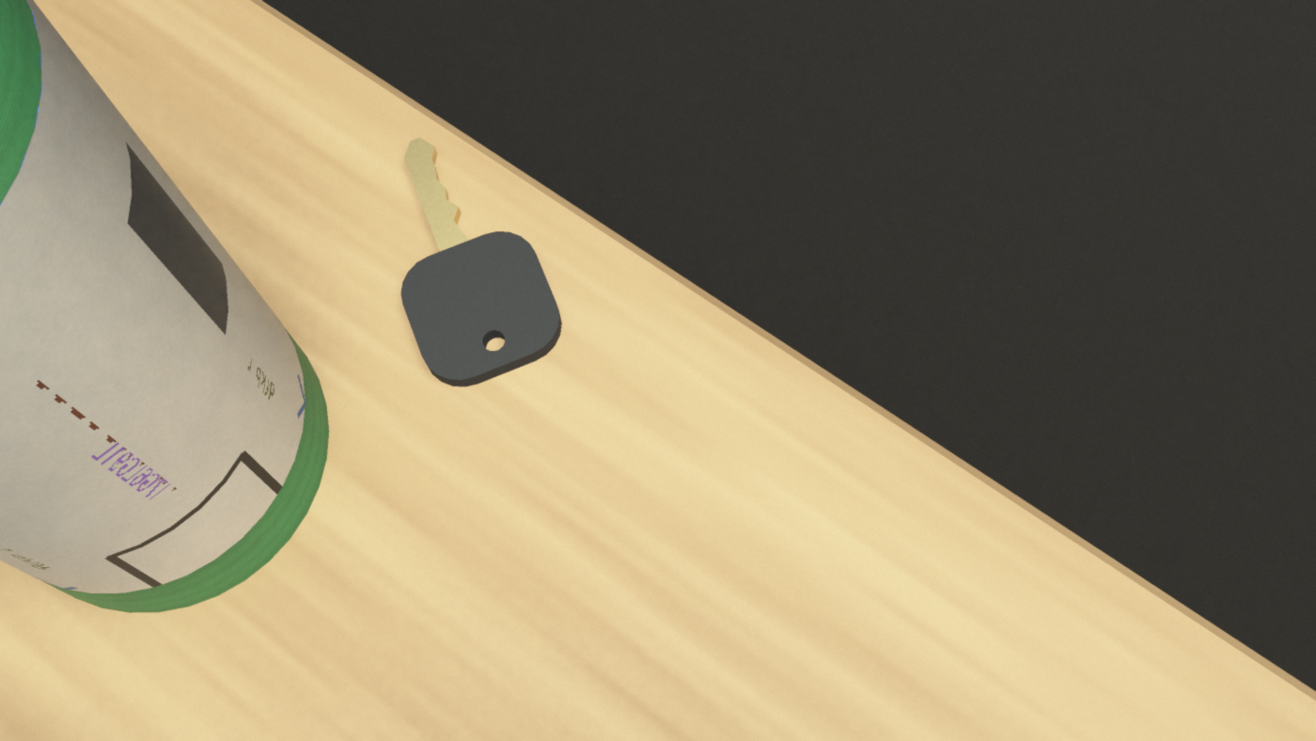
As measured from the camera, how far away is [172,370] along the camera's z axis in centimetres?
19.7

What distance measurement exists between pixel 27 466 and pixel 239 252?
0.096 m

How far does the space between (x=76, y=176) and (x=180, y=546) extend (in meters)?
0.080

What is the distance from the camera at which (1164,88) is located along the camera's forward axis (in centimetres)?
43.4

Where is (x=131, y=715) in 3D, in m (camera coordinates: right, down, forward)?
(-0.088, 0.057, 0.246)

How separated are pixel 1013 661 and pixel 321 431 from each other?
0.403ft

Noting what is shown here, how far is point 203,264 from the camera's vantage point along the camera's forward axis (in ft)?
0.672

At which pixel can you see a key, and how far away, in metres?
(474, 291), 0.266 metres

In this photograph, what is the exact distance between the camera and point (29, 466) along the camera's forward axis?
7.35 inches

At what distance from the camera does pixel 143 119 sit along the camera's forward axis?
28.9 cm

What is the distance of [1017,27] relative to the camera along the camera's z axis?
1.496 feet

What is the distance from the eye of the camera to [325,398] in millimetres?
265

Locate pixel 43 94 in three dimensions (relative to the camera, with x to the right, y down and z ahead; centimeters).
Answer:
(-6.6, -3.0, 15.9)

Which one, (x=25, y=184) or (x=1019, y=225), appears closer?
(x=25, y=184)

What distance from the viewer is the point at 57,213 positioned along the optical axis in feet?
0.535

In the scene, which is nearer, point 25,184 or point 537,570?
point 25,184

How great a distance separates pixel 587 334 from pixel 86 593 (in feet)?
0.309

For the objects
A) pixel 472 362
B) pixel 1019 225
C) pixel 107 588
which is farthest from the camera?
pixel 1019 225
